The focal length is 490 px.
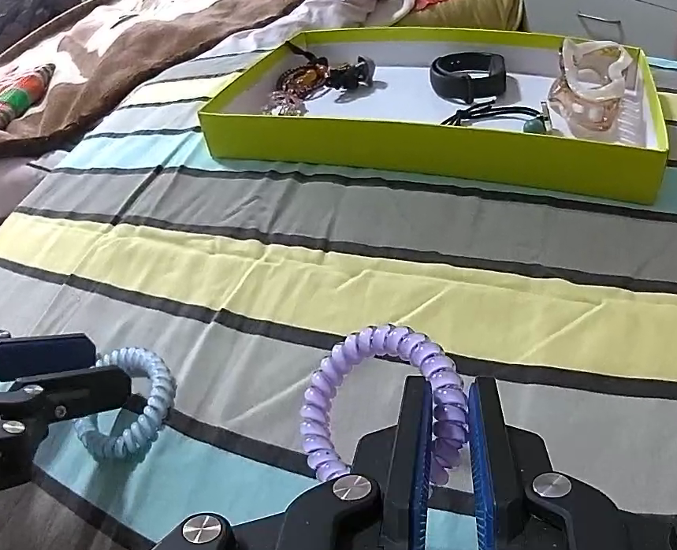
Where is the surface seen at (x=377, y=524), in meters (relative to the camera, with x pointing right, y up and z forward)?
(0.005, -0.041, 0.073)

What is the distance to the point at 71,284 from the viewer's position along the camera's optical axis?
251mm

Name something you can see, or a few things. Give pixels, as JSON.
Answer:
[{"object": "beaded necklace", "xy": [295, 83]}]

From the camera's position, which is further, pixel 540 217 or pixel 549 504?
pixel 540 217

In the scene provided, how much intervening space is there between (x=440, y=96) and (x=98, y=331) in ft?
0.820

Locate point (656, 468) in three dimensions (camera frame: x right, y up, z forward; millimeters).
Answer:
(99, -64, 122)

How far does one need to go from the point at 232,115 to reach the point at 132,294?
0.117m

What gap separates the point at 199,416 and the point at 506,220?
159 millimetres

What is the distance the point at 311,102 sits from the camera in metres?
0.332

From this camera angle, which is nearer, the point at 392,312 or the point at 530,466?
the point at 530,466

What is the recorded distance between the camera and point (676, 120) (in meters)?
0.249

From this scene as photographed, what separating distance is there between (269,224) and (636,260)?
177 millimetres

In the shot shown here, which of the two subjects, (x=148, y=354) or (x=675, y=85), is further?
(x=675, y=85)

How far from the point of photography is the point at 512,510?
68 millimetres

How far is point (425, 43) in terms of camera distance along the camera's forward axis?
335mm

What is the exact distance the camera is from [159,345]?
0.678 ft

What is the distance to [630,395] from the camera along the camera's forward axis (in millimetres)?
142

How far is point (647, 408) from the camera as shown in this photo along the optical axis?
0.137 m
